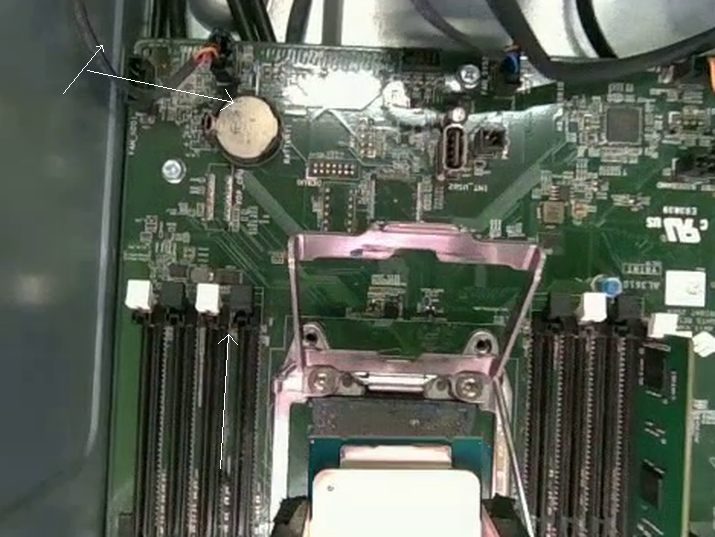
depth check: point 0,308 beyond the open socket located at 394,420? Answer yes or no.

no

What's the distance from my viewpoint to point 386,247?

144 mm

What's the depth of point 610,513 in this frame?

193 mm

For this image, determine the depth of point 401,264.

198 mm

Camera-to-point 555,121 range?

200 mm

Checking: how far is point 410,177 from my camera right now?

199 mm

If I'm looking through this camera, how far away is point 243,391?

194 mm

